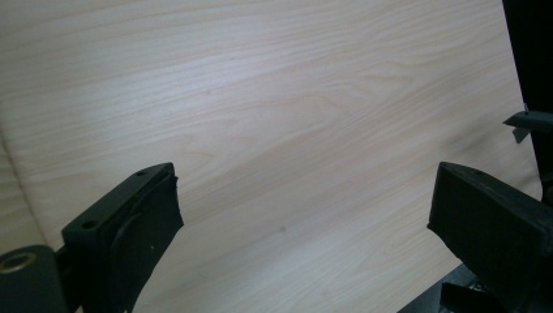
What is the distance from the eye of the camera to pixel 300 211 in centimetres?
27.0

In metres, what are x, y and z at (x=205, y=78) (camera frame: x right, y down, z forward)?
(-0.059, -0.064, 0.233)

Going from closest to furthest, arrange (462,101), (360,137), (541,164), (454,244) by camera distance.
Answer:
(454,244) < (360,137) < (462,101) < (541,164)

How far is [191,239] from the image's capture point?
0.233 m

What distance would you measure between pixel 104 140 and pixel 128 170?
27mm

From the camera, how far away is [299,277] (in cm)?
27.1

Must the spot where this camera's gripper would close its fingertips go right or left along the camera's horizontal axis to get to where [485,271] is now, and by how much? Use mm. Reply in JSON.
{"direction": "right", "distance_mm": 46}

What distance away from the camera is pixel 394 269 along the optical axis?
314 millimetres

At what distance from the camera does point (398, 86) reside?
1.019ft

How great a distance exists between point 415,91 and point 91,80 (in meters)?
0.314

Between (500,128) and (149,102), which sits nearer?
(149,102)

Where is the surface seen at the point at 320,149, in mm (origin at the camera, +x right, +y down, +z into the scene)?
(42, -7, 276)

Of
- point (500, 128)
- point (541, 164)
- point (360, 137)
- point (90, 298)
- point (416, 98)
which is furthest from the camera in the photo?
point (541, 164)

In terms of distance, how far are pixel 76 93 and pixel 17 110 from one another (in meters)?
0.035

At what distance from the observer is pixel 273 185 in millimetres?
259

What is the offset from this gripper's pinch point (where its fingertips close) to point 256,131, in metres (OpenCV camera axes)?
(-0.028, -0.030, 0.138)

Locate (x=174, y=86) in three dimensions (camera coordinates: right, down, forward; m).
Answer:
(-0.081, -0.056, 0.224)

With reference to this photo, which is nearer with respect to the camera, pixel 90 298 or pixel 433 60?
pixel 90 298

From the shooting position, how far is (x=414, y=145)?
321mm

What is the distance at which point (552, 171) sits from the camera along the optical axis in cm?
42.0

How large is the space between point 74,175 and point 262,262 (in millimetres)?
165

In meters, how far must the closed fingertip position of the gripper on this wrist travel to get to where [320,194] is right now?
0.170

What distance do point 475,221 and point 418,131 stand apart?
10.66 inches

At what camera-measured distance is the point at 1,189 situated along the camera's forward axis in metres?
0.166

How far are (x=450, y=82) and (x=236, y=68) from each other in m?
0.264

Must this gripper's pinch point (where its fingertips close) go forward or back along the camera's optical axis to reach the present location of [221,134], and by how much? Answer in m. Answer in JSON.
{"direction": "forward", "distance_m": 0.126}

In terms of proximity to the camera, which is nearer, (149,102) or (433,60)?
(149,102)
